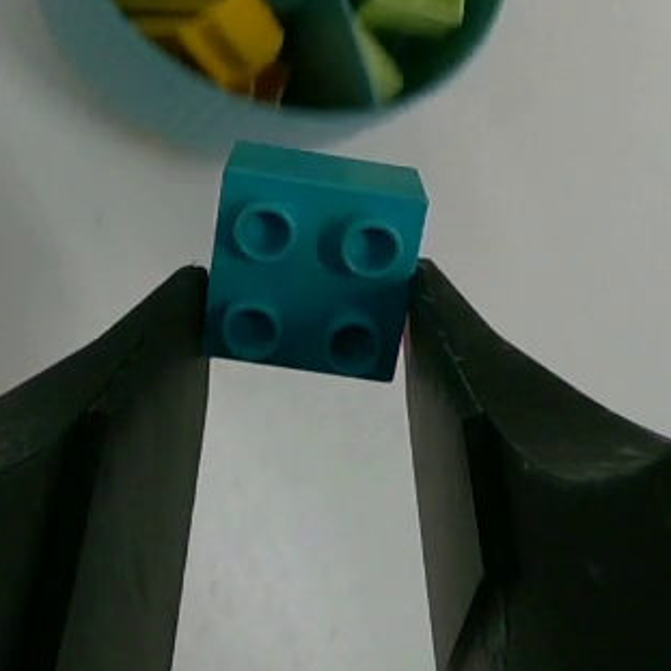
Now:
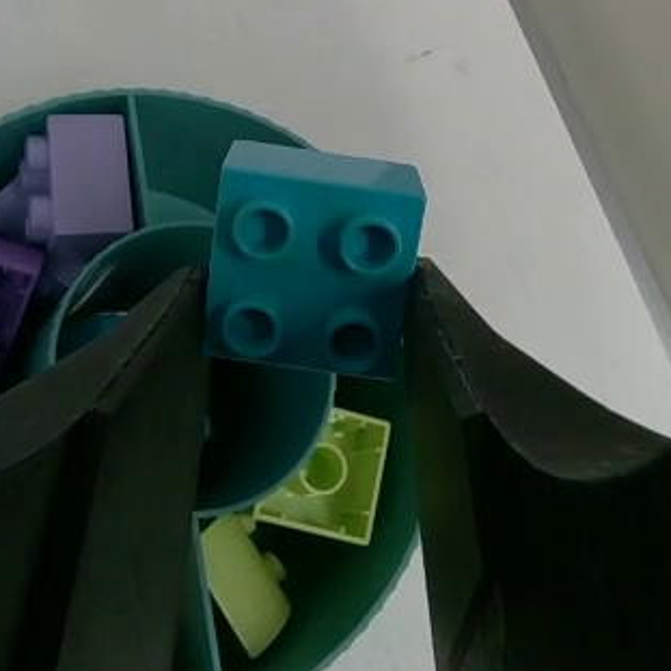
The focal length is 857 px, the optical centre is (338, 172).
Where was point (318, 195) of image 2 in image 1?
moved
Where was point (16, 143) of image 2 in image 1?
out of view
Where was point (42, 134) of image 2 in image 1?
out of view
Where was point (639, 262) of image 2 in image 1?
out of view
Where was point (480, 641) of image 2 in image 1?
on the gripper
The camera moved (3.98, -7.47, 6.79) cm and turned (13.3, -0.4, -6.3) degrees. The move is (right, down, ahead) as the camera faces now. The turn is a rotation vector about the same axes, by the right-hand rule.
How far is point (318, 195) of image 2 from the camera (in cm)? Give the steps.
Match in image 1: it moved, so can't triangulate
Estimated depth: about 12.6 cm
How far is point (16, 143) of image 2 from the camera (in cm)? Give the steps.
Match in image 1: out of view, so can't triangulate
Estimated depth: about 21.1 cm
